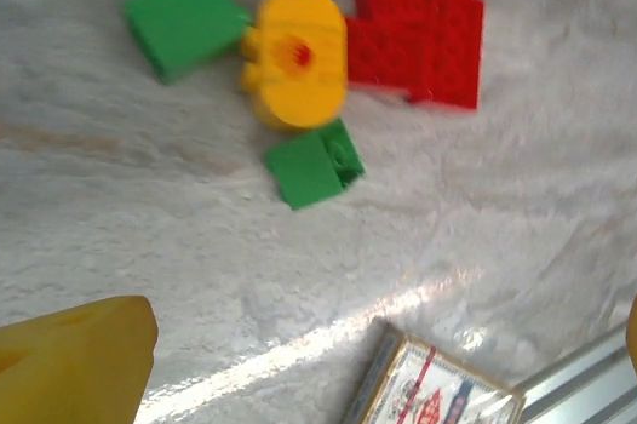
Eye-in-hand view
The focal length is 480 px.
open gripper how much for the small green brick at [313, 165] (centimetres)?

4

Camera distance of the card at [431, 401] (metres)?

0.24

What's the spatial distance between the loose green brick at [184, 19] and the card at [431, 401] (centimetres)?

21

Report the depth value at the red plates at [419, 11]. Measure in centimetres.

25

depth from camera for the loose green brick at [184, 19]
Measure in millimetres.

190

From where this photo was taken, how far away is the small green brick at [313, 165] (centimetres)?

21

